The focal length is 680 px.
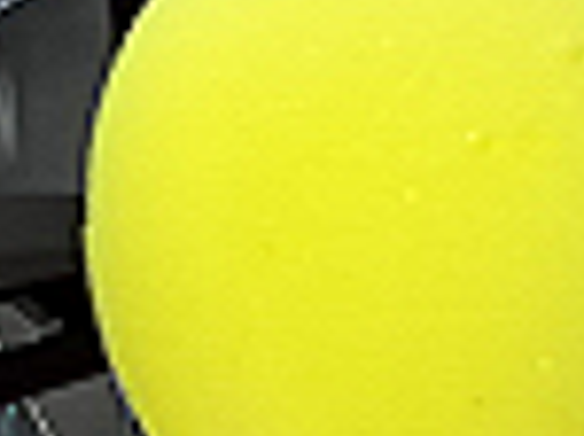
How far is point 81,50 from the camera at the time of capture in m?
0.58

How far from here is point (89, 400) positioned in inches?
20.97

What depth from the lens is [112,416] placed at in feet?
1.70

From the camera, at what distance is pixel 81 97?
57.6cm

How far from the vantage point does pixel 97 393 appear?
0.53 m

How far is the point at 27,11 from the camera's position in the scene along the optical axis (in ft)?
2.00
